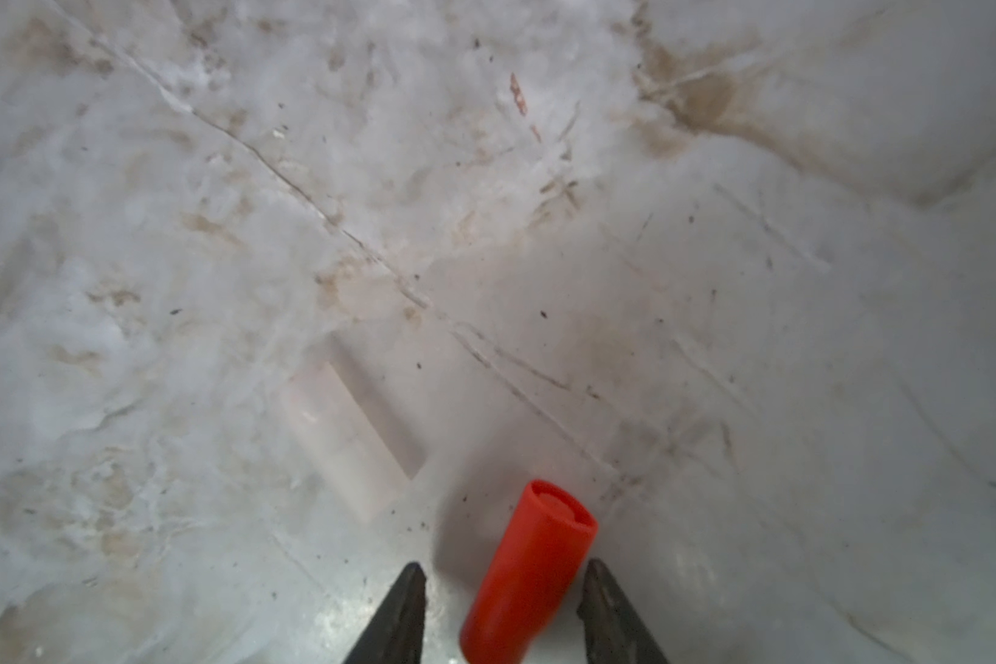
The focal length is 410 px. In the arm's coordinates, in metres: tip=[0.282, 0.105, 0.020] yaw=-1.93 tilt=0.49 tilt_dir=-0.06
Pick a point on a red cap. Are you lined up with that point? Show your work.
Red cap: pixel (551, 529)
Spot straight below the gripper: (499, 583)
Offset right in the image ≈ 0.011 m
Offset up in the image ≈ 0.015 m
Image right, in the arm's axes = (cos(yaw), sin(yaw)) = (cos(-1.93), sin(-1.93)) = (-0.352, -0.936)
Image up, in the arm's axes = (-sin(yaw), cos(yaw)) = (0.936, -0.352)
Move = offset right × image right + offset up × image up = 0.011 × (-0.352, -0.936) + 0.015 × (0.936, -0.352) = (0.010, -0.016) m
Goal = tip + move = (0.282, 0.105) + (0.010, -0.016) = (0.292, 0.089) m
Distance to move = √(0.010² + (-0.016)²) = 0.019 m
Lined up (within 0.02 m)? 0.019 < 0.02, so yes
